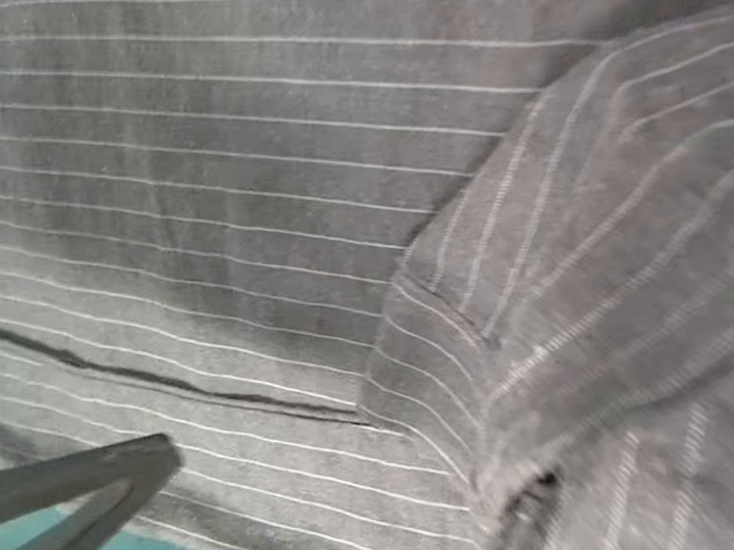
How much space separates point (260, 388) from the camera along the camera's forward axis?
0.891 ft

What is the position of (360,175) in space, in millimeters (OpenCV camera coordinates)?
(1, -30, 219)

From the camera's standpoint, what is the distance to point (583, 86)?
6.38 inches

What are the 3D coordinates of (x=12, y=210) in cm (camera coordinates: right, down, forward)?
(-14.9, -2.5, 33.5)

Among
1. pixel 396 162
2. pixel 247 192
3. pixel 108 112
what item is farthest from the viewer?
pixel 108 112

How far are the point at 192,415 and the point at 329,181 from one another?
0.399 feet

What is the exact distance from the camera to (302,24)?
0.220 meters

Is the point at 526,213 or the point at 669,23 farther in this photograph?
the point at 526,213

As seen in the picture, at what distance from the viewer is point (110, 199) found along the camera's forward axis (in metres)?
0.294

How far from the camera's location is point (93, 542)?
0.677ft

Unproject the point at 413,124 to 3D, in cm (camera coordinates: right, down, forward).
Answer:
(1.6, -4.3, 20.4)

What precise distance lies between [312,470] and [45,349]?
6.06 inches

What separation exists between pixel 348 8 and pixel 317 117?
34mm

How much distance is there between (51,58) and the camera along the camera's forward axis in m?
0.294

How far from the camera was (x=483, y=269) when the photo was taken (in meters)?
0.195

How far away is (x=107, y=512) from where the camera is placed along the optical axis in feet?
0.682

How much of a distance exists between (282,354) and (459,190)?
0.100 metres

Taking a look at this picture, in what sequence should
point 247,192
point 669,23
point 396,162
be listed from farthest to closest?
point 247,192, point 396,162, point 669,23

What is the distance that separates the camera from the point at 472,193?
19.4 centimetres

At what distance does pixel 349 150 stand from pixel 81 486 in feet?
0.395

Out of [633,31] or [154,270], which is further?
[154,270]

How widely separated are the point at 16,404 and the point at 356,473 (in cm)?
20.2

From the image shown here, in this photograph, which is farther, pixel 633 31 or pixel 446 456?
pixel 446 456
